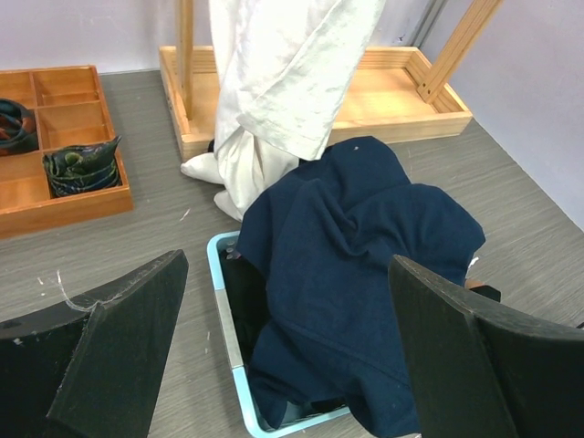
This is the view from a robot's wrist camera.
Suppose someone pokes the wooden compartment tray near [25, 212] so it slides right in the picture; does it go away from the centre or toward the centre of the frame? Return JSON.
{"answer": "toward the centre"}

To keep the part of the wooden compartment tray near [25, 212] in view, which half of the photo should you cover, the left or right? Return JSON.
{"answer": "right"}

